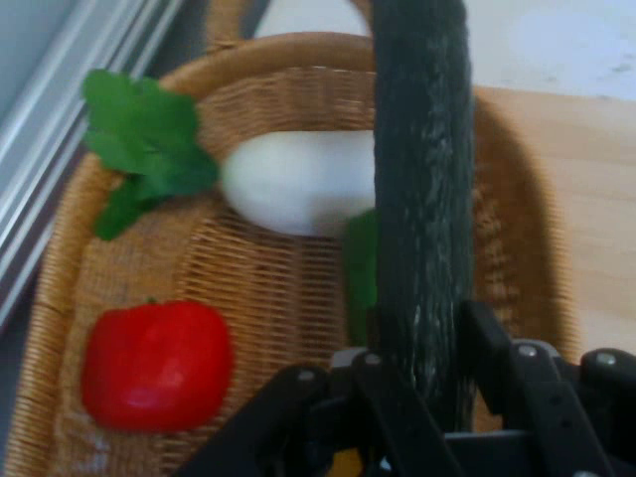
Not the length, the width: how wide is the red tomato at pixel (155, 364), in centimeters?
7.1 centimeters wide.
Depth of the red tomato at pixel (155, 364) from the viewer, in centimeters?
Around 27.8 centimeters.
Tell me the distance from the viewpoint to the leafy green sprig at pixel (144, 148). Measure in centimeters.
The depth is 33.5 centimeters.
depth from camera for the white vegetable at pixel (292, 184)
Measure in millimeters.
I'd estimate 315 millimeters.
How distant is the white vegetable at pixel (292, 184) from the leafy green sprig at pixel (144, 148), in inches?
Roughly 3.4 inches in a straight line.
